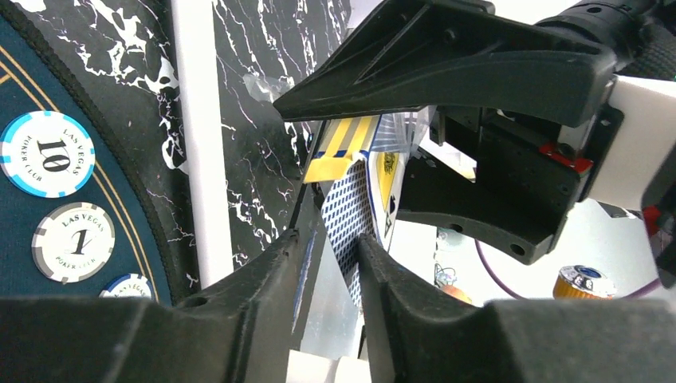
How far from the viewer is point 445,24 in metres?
0.141

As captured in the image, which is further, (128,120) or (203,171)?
(203,171)

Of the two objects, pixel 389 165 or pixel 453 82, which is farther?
pixel 389 165

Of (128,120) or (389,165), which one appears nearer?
(389,165)

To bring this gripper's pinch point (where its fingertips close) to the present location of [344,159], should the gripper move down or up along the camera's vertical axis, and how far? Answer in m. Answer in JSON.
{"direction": "up", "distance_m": 0.030}

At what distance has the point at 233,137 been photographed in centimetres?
31.2

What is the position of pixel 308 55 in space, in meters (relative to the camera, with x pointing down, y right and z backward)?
(-0.194, -0.032, -0.478)

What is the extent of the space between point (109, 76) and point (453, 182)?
20.3cm

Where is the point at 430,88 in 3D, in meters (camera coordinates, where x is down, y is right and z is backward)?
(-0.040, 0.037, -0.130)

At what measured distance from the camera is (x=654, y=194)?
128 mm

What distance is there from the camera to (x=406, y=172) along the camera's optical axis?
0.206 m

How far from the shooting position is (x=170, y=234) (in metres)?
0.244

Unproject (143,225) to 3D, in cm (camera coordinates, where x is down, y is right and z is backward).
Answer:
(1.9, -11.8, -21.4)

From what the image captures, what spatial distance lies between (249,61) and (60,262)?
9.37 inches

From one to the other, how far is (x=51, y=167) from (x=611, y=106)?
0.772 ft

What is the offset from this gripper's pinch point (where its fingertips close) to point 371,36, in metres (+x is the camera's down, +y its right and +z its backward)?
(-0.091, 0.020, -0.008)

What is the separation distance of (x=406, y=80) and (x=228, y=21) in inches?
8.99

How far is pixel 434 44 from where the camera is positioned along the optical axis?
146 millimetres

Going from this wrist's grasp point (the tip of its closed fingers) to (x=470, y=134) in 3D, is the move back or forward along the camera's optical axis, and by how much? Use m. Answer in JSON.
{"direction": "forward", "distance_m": 0.038}

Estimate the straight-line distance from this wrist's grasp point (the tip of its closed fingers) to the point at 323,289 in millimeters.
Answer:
462

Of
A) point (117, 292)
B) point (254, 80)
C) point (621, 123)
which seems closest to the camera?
point (621, 123)

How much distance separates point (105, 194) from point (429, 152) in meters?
0.189

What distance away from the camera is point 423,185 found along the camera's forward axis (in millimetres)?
198

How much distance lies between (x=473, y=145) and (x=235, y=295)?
0.159 m

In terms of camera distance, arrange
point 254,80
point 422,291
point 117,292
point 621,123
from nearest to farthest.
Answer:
point 422,291 < point 621,123 < point 117,292 < point 254,80

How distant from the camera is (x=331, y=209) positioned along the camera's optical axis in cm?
11.8

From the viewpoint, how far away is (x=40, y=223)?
6.19 inches
